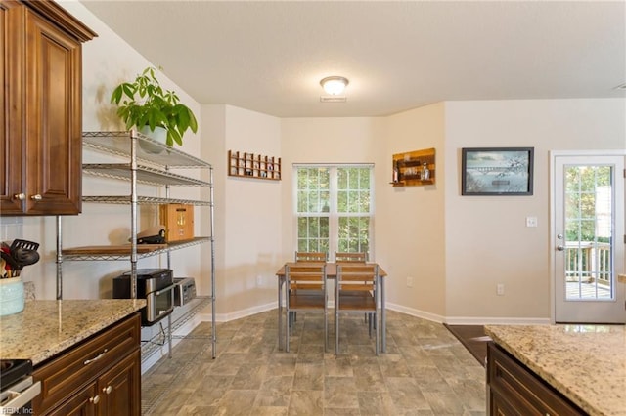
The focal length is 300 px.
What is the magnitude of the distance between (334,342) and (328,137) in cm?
256

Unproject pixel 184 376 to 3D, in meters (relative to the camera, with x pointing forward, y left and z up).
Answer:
(2.37, 1.03, -1.35)

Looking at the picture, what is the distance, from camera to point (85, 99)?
74.5 inches

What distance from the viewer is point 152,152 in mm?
2158

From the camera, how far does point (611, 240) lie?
338cm

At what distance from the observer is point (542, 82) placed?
9.73ft

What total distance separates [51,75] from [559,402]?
223cm

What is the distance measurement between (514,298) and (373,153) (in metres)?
2.42

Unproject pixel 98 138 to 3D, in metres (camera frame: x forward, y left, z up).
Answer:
(1.88, 1.36, 0.44)

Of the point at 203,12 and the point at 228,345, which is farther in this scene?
the point at 228,345

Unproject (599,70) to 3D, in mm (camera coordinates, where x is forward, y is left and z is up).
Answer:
(2721, -2617, 1257)

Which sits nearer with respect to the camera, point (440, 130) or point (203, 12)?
point (203, 12)

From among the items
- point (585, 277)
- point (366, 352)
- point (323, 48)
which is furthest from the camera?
point (585, 277)

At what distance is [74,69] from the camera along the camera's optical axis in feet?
4.79

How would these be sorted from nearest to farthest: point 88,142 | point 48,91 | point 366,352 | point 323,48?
1. point 48,91
2. point 88,142
3. point 323,48
4. point 366,352

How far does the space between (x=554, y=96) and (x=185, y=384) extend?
15.1 feet

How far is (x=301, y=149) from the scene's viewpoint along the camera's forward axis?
13.4 ft

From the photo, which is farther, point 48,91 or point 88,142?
point 88,142

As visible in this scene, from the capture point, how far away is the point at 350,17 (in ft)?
6.39

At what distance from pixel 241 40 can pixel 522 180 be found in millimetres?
3295

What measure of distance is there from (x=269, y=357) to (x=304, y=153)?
2.54 metres

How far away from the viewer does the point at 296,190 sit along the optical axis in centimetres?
417

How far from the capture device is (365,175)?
4.17 meters
